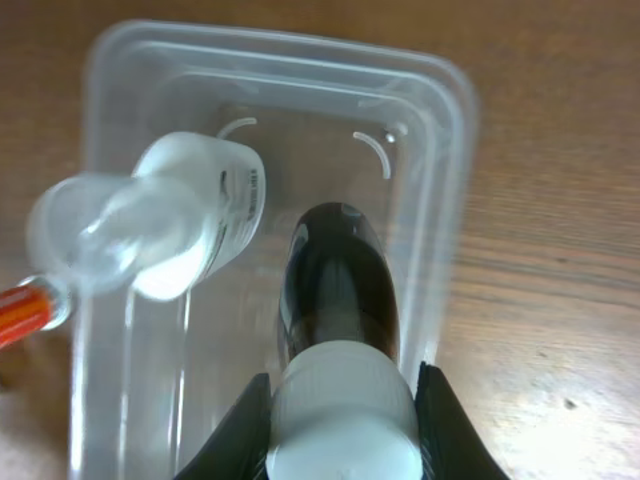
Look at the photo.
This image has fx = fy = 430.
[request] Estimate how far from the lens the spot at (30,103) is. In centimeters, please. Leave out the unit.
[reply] 25.2
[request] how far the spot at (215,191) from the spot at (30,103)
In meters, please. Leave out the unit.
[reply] 0.176
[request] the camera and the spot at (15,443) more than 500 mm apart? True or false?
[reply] false
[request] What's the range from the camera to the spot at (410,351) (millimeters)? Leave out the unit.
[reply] 261
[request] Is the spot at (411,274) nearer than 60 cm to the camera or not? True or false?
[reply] true
